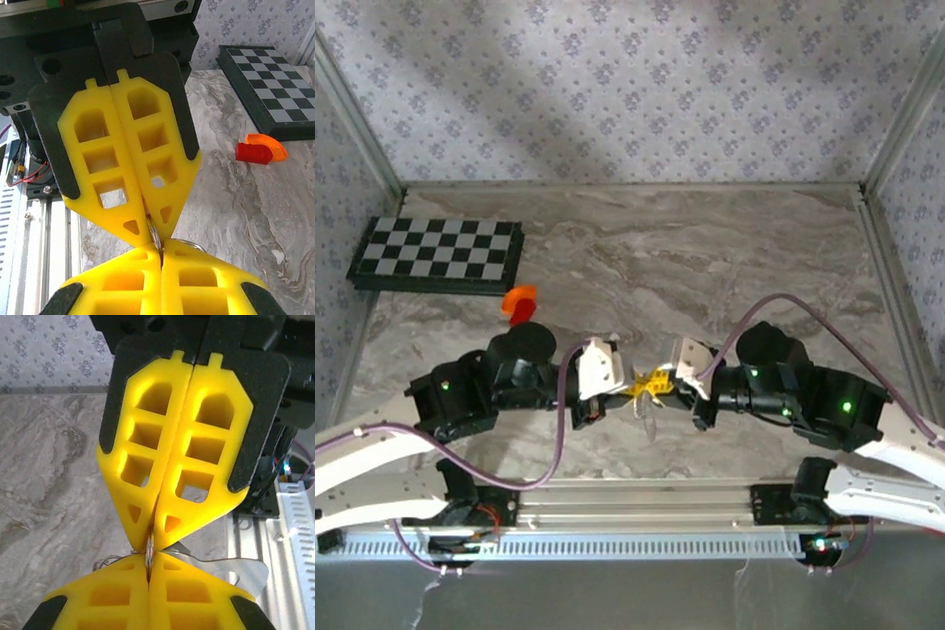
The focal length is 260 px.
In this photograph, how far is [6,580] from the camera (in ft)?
1.216

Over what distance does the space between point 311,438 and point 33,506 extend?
54.1 cm

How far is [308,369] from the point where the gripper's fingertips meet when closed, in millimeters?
95

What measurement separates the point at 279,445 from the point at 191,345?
1.061 feet

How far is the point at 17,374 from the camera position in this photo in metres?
0.753

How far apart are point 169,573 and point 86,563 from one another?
34.3 cm

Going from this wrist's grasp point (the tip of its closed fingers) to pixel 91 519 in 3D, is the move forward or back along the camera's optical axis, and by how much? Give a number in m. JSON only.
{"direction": "forward", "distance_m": 0.337}

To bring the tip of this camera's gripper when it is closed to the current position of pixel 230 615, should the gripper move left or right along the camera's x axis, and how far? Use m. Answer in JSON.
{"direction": "right", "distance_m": 0.020}

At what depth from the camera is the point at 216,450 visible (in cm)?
8.3

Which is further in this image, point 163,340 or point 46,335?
point 46,335

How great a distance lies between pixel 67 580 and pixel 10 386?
27.16 inches

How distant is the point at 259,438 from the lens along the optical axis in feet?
0.246

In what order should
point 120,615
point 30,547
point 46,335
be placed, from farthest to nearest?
point 46,335 > point 30,547 > point 120,615

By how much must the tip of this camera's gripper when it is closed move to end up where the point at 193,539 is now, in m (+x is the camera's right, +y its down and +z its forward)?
(0.058, 0.067, 0.302)

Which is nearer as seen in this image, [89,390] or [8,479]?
[8,479]

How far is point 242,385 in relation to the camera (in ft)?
0.246

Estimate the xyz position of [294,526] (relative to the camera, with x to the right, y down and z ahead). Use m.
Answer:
(0.206, 0.082, 0.397)

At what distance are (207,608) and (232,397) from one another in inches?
2.22

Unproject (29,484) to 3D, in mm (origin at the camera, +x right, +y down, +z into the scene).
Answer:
(-250, 24, 489)

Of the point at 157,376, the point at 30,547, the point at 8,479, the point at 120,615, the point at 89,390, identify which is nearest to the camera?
the point at 120,615

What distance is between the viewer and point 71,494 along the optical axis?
0.466 m

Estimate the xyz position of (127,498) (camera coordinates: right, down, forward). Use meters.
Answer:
(-0.010, 0.009, 0.086)

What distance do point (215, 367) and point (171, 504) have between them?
0.142 ft

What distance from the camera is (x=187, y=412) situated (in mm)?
79

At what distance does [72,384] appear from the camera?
0.759 meters

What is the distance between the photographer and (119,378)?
0.272 feet

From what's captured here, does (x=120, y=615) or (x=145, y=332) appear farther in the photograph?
(x=145, y=332)
